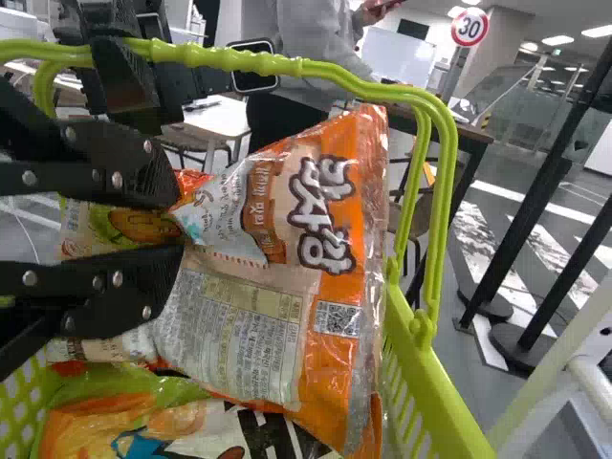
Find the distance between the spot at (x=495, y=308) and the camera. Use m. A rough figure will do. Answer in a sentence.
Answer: It's about 2.1m away.
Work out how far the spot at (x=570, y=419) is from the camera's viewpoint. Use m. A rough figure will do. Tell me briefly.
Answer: Somewhere near 1.5m.
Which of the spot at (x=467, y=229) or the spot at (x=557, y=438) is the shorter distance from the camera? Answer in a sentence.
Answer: The spot at (x=557, y=438) is the nearer one.
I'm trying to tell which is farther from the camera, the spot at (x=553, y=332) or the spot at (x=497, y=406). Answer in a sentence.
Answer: The spot at (x=553, y=332) lies farther out.
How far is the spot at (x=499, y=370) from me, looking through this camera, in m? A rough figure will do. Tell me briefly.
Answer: Looks like 1.7m.
